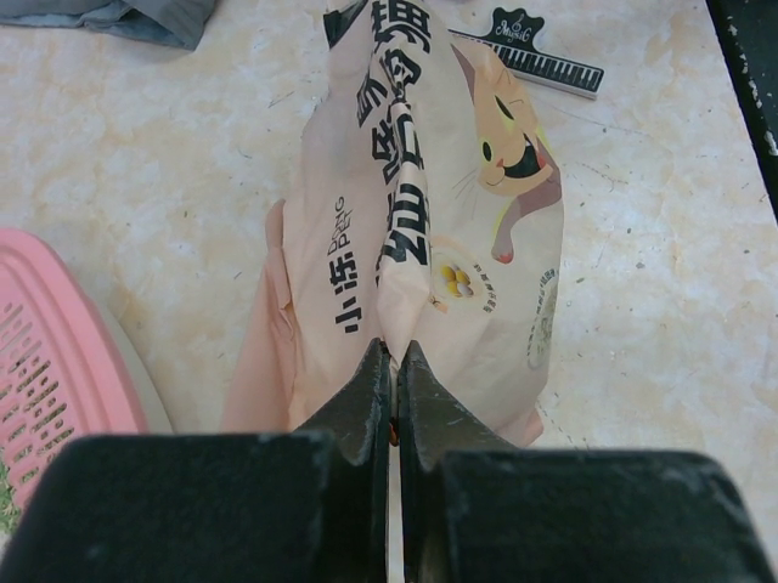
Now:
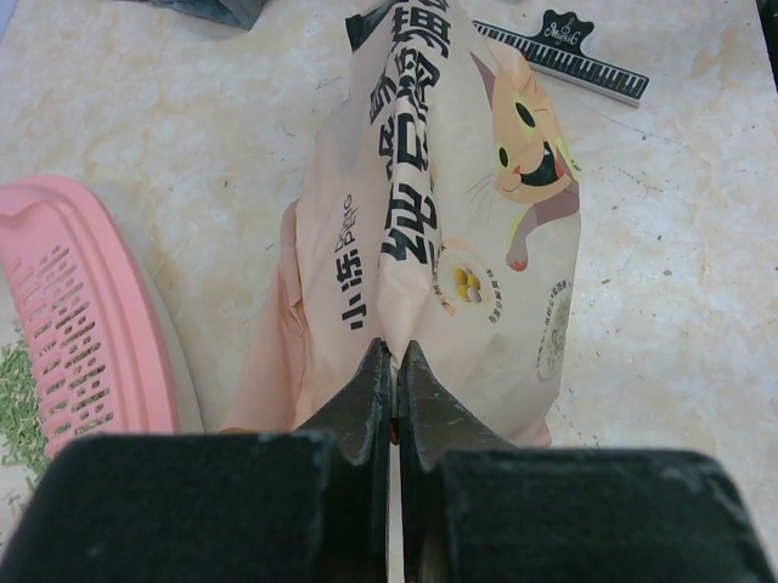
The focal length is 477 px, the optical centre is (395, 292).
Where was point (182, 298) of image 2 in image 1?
[152, 337]
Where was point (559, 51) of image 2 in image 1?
[512, 49]
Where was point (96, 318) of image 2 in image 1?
[58, 374]
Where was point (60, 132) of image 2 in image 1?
[4, 174]
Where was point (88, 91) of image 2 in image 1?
[29, 128]
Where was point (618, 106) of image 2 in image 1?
[575, 100]
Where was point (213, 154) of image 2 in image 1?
[169, 184]
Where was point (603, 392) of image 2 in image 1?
[588, 393]
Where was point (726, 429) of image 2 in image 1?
[711, 417]
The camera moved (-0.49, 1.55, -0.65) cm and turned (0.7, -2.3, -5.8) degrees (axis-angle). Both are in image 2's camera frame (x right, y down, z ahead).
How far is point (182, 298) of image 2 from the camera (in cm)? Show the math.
Match in image 1: (152, 337)
Lens distortion: small
With the camera's turn undone = (152, 337) rotated by (-0.7, 2.3, 5.8) degrees = (172, 319)
Disparity in y = 319 − 298 = 21 px
Pixels from centre = 319 − 292 = 27 px
Depth = (focal length × move down − pixels from centre × move ahead) ÷ disparity = (477 × 1.55 − 27 × (-0.65)) ÷ 21 = (739.35 − (-17.55)) ÷ 21 = 756.9 ÷ 21 = 36.0 cm
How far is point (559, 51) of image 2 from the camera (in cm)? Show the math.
Match in image 1: (512, 49)
Lens distortion: small
With the camera's turn undone = (512, 49) rotated by (-0.7, 2.3, 5.8) degrees = (556, 68)
Disparity in y = 68 − 51 = 17 px
Pixels from centre = 68 − 292 = -224 px
Depth = (focal length × move down − pixels from centre × move ahead) ÷ disparity = (477 × 1.55 − (-224) × (-0.65)) ÷ 17 = (739.35 − 145.6) ÷ 17 = 593.75 ÷ 17 = 34.9 cm
